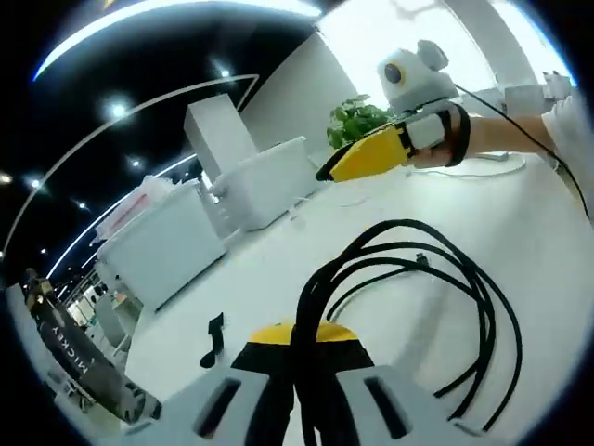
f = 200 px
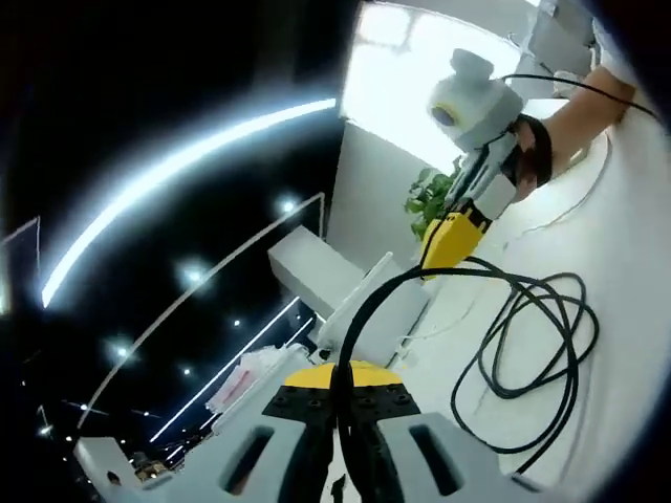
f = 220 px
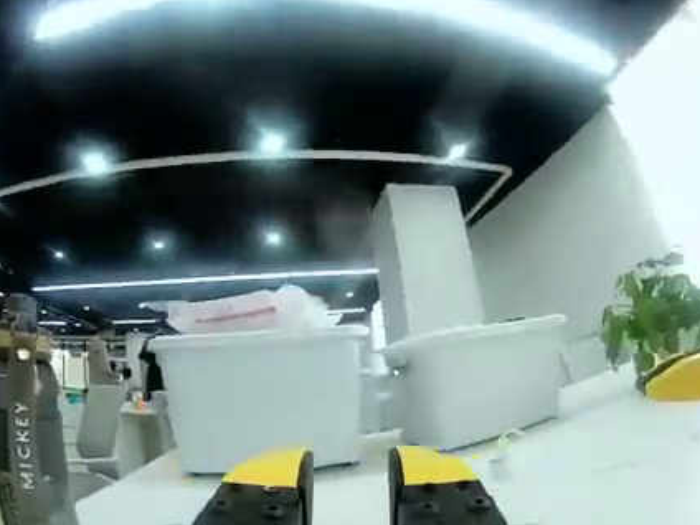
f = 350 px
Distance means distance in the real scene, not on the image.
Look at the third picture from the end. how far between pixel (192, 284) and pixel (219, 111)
3034 mm

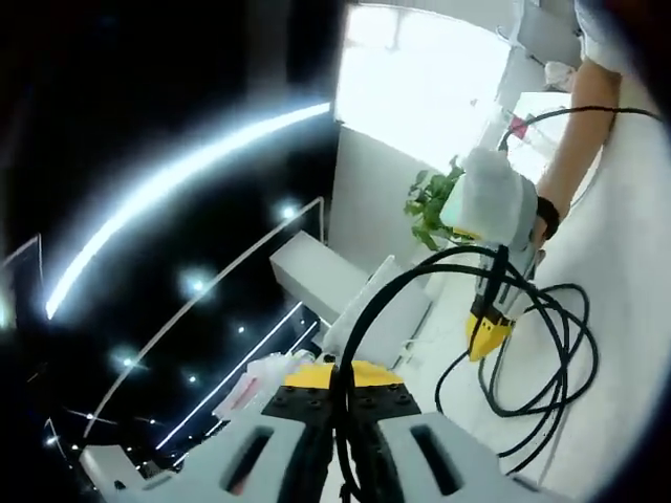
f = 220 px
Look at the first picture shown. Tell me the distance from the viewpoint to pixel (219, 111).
2551 mm

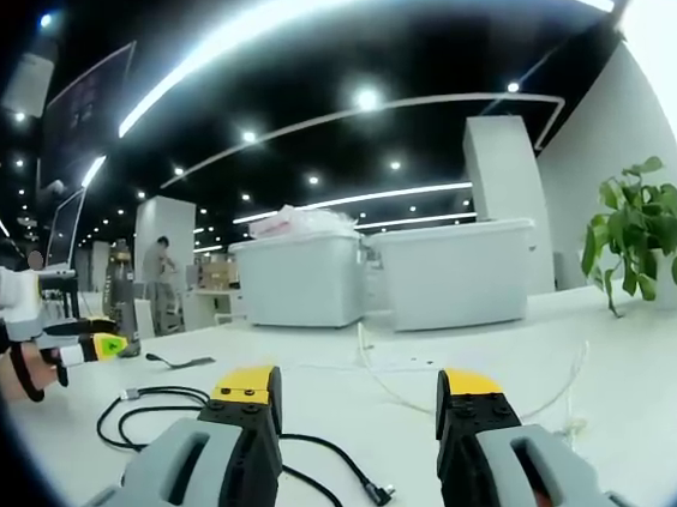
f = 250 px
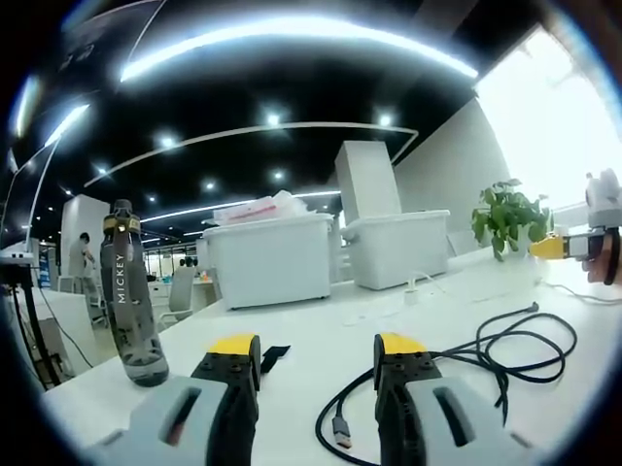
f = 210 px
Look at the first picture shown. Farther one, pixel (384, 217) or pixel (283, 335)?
pixel (384, 217)

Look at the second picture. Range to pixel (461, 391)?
203 mm

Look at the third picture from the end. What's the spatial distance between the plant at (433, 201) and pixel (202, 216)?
2379 mm

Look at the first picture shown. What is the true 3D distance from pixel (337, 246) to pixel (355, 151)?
216 mm

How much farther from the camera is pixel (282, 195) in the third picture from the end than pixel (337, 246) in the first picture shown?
2701 mm

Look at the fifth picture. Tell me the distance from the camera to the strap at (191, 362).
400 mm

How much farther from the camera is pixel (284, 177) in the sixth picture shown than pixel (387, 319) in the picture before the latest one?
3569 mm

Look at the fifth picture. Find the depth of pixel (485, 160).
2352 mm

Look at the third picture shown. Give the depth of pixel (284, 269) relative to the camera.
5074 mm

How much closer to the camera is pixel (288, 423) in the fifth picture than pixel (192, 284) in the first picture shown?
309 mm

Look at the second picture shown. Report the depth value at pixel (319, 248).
3397 mm

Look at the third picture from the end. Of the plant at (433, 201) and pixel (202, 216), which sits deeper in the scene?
pixel (202, 216)

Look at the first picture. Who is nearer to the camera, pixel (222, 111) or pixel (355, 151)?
pixel (355, 151)

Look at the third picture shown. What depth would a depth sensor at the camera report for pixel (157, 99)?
2212 mm

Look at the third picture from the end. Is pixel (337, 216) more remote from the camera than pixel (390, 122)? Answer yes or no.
yes

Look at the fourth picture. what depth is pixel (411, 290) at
781 mm

